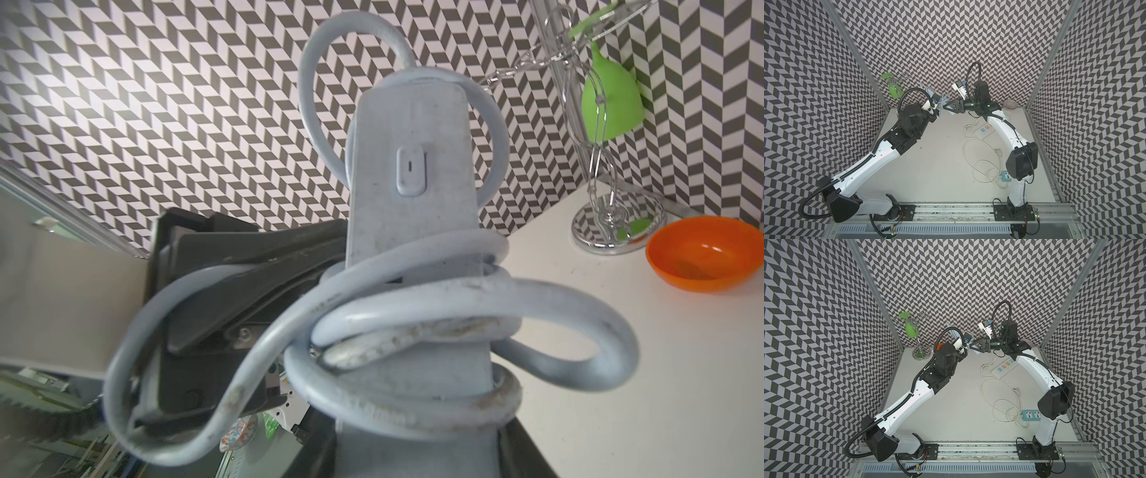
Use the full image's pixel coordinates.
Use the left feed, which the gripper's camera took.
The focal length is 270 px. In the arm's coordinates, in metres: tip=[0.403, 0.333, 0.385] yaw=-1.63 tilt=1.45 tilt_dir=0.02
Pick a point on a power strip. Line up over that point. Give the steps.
Power strip: at (408, 207)
Spot straight below the gripper: (407, 401)
Error right in the picture ≈ 0.032 m
Error up in the picture ≈ 0.025 m
Picture right, in the arm's axes = (cos(yaw), sin(yaw)) = (cos(-1.63), sin(-1.63)) = (-0.059, -0.998)
Picture up, in the arm's axes = (-sin(yaw), cos(yaw)) = (0.998, -0.059)
Move = error right × picture right + error up × picture up = 0.032 × (-0.059, -0.998) + 0.025 × (0.998, -0.059) = (0.023, -0.033) m
New position = tip + move = (0.403, 0.333) + (0.023, -0.033) = (0.426, 0.300) m
Length of the move = √(0.023² + (-0.033)²) = 0.040 m
Already lined up (within 0.02 m)? 0.040 ≥ 0.02, so no
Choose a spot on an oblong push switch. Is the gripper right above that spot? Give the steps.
Oblong push switch: at (410, 170)
Spot straight below the gripper: (407, 401)
Error right in the picture ≈ 0.037 m
Error up in the picture ≈ 0.034 m
Picture right, in the arm's axes = (cos(yaw), sin(yaw)) = (cos(-1.63), sin(-1.63)) = (-0.059, -0.998)
Picture up, in the arm's axes = (-sin(yaw), cos(yaw)) = (0.998, -0.059)
Move = error right × picture right + error up × picture up = 0.037 × (-0.059, -0.998) + 0.034 × (0.998, -0.059) = (0.032, -0.039) m
New position = tip + move = (0.403, 0.333) + (0.032, -0.039) = (0.435, 0.294) m
Length of the move = √(0.032² + (-0.039)²) = 0.050 m
Lined up (within 0.02 m)? 0.050 ≥ 0.02, so no
